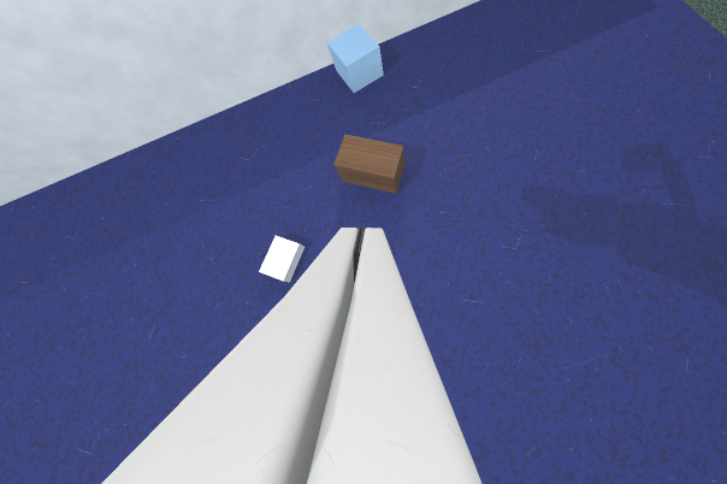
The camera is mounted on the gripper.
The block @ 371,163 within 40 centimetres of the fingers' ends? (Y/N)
Y

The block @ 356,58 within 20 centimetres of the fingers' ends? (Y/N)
N

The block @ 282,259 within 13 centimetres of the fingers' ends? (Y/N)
N

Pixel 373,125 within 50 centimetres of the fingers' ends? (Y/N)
Y

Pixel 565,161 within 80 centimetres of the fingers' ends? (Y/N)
Y

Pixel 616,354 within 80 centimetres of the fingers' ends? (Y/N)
Y

